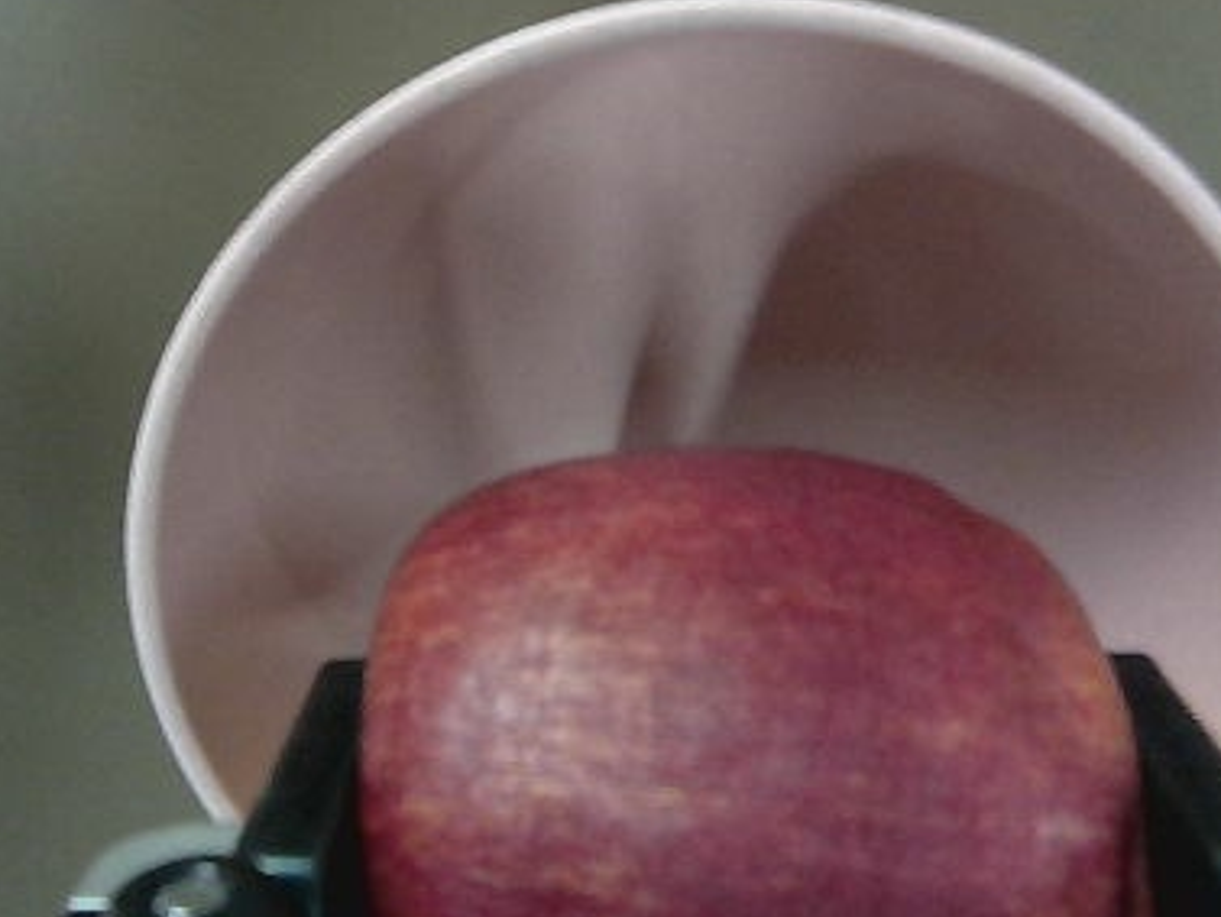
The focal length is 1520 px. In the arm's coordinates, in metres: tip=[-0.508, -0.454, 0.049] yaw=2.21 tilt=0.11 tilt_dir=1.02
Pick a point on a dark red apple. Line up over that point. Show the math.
Dark red apple: at (740, 795)
Spot straight below the gripper: (731, 734)
Gap right in the image ≈ -0.002 m
Gap up in the image ≈ 0.017 m (measured parallel to the ground, though from here the point appears below the landing spot)
Image right, in the arm's axes = (cos(yaw), sin(yaw)) = (cos(2.21), sin(2.21)) = (-0.597, 0.803)
Image up, in the arm's axes = (-sin(yaw), cos(yaw)) = (-0.803, -0.597)
Move = gap right * image right + gap up * image up = -0.002 * (-0.597, 0.803) + 0.017 * (-0.803, -0.597) = (-0.012, -0.012) m
Target = tip + move = (-0.508, -0.454) + (-0.012, -0.012) = (-0.520, -0.466) m
Distance to move = sqrt((-0.012)^2 + (-0.012)^2) = 0.017 m
Already lined up (within 0.02 m)? 0.017 < 0.02, so yes
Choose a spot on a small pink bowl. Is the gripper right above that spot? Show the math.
Small pink bowl: at (532, 244)
Spot straight below the gripper: (731, 734)
Gap right in the image ≈ -0.020 m
Gap up in the image ≈ 0.041 m
Image right, in the arm's axes = (cos(yaw), sin(yaw)) = (cos(2.21), sin(2.21)) = (-0.597, 0.803)
Image up, in the arm's axes = (-sin(yaw), cos(yaw)) = (-0.803, -0.597)
Move = gap right * image right + gap up * image up = -0.020 * (-0.597, 0.803) + 0.041 * (-0.803, -0.597) = (-0.021, -0.041) m
Target = tip + move = (-0.508, -0.454) + (-0.021, -0.041) = (-0.529, -0.495) m
Distance to move = sqrt((-0.021)^2 + (-0.041)^2) = 0.046 m
Lined up (within 0.02 m)? 0.046 >= 0.02, so no
